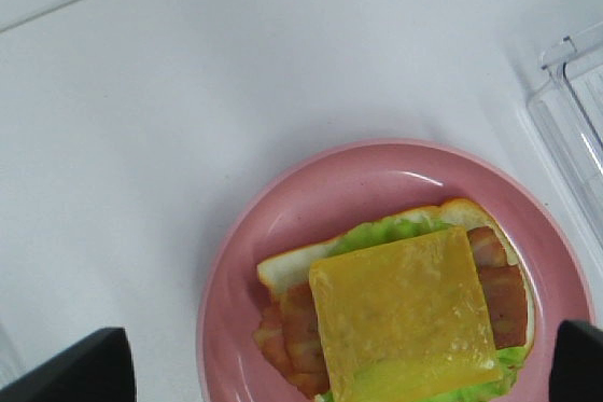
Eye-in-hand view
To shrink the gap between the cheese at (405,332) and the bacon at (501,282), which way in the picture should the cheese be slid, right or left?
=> right
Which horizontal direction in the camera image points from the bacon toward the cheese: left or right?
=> left
